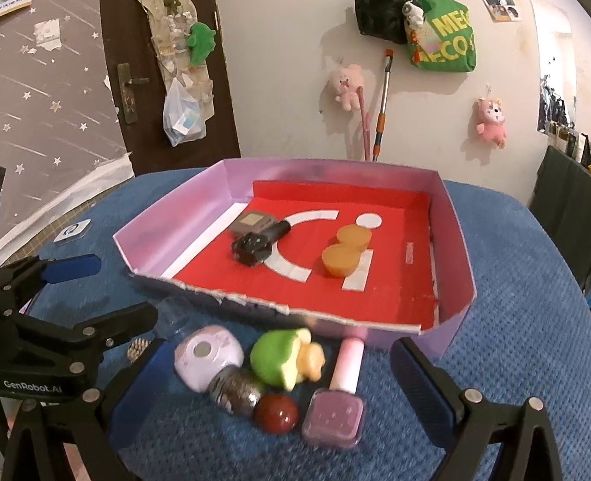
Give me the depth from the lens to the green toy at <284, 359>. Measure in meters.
The depth is 0.149 meters.
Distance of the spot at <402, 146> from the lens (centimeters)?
Somewhere near 124.0 centimeters.
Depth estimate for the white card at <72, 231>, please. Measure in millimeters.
The depth is 400 millimeters.
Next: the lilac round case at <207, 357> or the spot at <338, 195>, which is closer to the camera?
Looks like the lilac round case at <207, 357>.
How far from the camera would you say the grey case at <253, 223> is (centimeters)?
Around 31.3 centimeters.
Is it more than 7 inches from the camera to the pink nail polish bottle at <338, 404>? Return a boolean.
False
